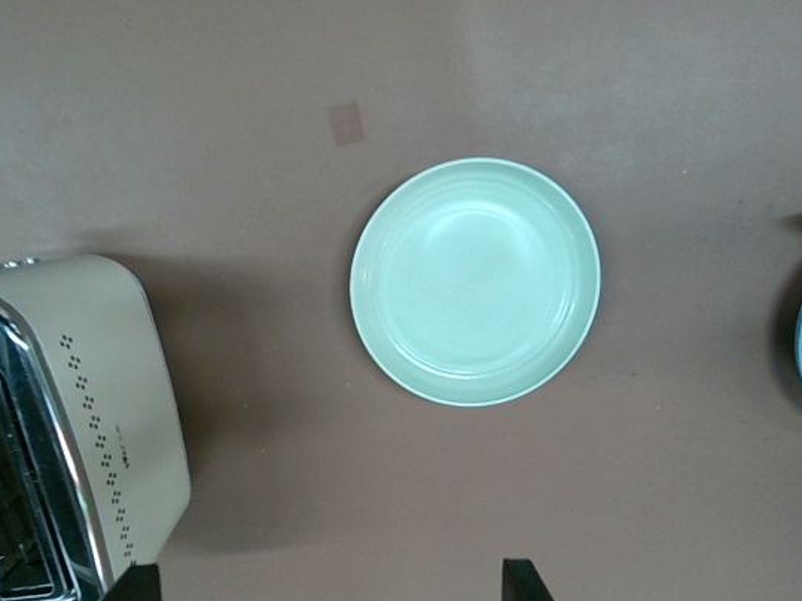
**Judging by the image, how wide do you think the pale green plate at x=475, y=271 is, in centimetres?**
20.1 centimetres.

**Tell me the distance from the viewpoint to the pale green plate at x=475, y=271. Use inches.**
18.6 inches.

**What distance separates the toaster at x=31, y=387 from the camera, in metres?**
0.315 metres.

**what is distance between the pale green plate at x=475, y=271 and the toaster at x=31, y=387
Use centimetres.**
32.6 centimetres.

